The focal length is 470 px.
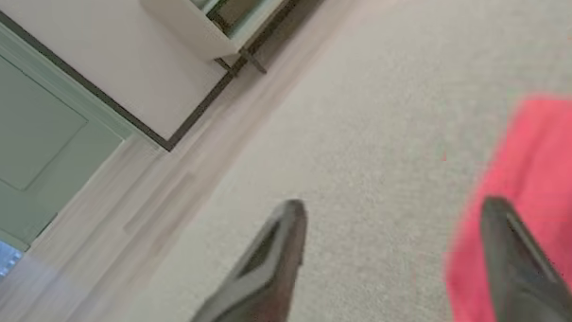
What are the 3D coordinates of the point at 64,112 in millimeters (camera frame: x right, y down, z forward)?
(-1094, -243, 2629)

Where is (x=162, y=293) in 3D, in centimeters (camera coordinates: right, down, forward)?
(-10.4, 11.4, 42.8)

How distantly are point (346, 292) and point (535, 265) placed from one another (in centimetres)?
16.6

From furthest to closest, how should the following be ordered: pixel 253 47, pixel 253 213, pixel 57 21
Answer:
pixel 253 47
pixel 57 21
pixel 253 213

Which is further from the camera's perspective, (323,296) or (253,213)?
(253,213)

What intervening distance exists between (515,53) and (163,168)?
2.00 m

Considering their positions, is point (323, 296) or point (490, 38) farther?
point (490, 38)

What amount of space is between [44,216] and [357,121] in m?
2.69

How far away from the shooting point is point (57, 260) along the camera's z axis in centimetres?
236.7

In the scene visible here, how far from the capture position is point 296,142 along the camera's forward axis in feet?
1.33

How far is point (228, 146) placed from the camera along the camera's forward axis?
1754 millimetres

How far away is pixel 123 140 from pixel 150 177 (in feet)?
2.45

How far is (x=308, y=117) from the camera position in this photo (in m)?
0.43

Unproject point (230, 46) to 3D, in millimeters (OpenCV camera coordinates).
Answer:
(-212, -452, 1953)

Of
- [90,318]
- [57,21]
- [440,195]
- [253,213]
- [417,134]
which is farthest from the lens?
[57,21]

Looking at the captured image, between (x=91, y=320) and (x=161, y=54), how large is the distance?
3.571ft

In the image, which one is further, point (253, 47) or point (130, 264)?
point (253, 47)

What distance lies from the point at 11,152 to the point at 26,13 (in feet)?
2.96

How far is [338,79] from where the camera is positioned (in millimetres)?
435

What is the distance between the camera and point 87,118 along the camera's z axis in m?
2.68

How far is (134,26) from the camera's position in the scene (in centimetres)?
207.3

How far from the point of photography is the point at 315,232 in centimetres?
29.0

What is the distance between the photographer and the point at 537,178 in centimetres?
14.0
